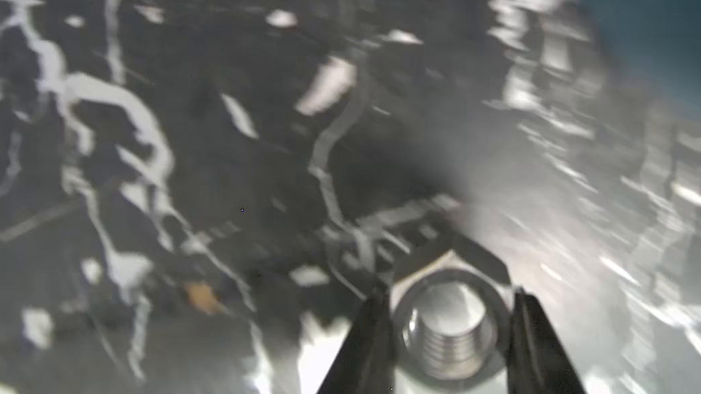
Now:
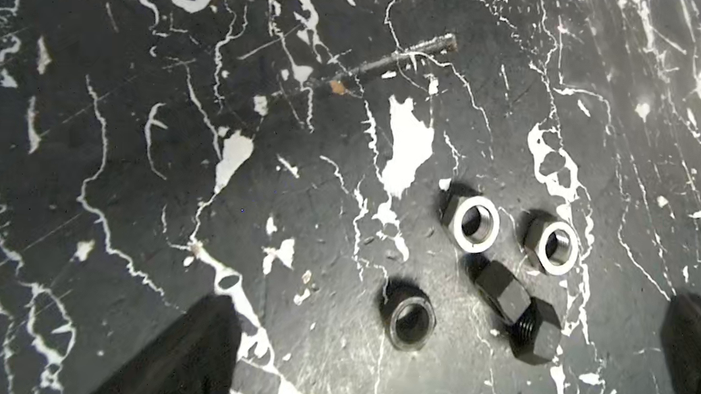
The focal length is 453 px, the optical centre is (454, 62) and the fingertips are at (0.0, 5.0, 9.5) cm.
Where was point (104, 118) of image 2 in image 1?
out of view
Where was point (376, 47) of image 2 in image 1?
[288, 221]
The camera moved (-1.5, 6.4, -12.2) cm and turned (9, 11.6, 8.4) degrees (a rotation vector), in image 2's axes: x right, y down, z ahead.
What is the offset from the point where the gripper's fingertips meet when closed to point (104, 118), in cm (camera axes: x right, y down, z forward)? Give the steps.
In image 1: out of view, so can't triangulate
Depth by eye ≈ 16.9 cm
Right of the camera = (x - centre x) * depth / focal length = (104 - 454) * 16.9 / 453 = -13.1 cm
Down from the camera = (y - centre y) * depth / focal length = (118 - 62) * 16.9 / 453 = 2.1 cm
Offset = (right, down, depth) - fingertips = (-13.1, 2.1, 16.9) - (0.0, 5.0, 9.5) = (-13.1, -2.9, 7.4) cm
Would the fingertips close on that exact spot? no
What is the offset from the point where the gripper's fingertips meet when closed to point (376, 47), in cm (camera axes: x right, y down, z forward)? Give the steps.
In image 1: (288, 221)
Lens distortion: small
Corrected for the turn = (288, 221) rotated by (-9, -11.6, -8.4) degrees = (192, 363)
Disparity in y = 363 - 47 = 316 px
Pixels from centre = 363 - 62 = 301 px
Depth = (focal length * move down - pixels from centre * move ahead) / disparity = (453 * 6.4 - 301 * (-12.2)) / 316 = (2899.2 - (-3672.2)) / 316 = 6571.4 / 316 = 20.8 cm
Right of the camera = (x - centre x) * depth / focal length = (376 - 454) * 20.8 / 453 = -3.6 cm
Down from the camera = (y - centre y) * depth / focal length = (47 - 62) * 20.8 / 453 = -0.7 cm
Offset = (right, down, depth) - fingertips = (-3.6, -0.7, 20.8) - (0.0, 5.0, 9.5) = (-3.6, -5.7, 11.3) cm
Would the fingertips close on that exact spot? no
